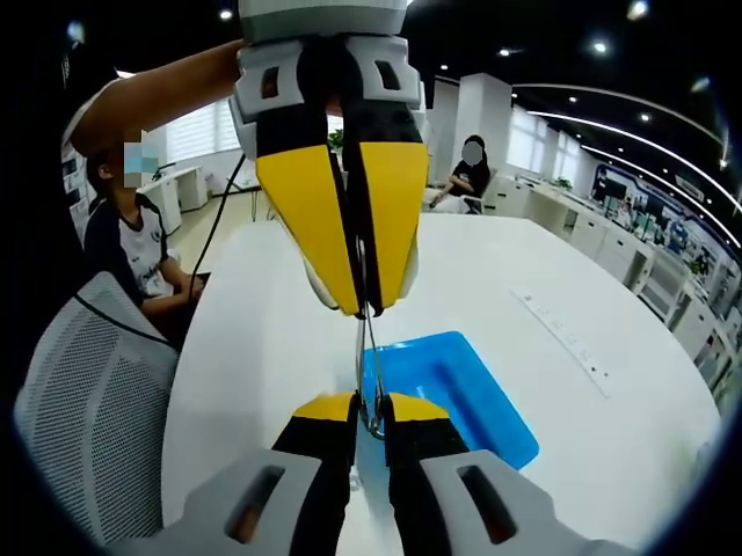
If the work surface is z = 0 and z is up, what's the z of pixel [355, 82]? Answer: 25.9 centimeters
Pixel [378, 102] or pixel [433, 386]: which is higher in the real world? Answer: pixel [378, 102]
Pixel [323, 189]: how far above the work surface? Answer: 22.3 centimeters
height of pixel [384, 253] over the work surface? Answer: 20.9 centimeters
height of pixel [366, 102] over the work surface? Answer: 24.9 centimeters
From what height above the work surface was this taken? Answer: 23.6 centimeters
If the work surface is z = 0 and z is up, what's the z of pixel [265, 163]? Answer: 23.0 centimeters
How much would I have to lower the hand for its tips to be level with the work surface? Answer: 11.6 centimeters
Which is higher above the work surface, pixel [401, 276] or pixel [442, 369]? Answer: pixel [401, 276]
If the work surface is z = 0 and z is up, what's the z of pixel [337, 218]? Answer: 21.6 centimeters
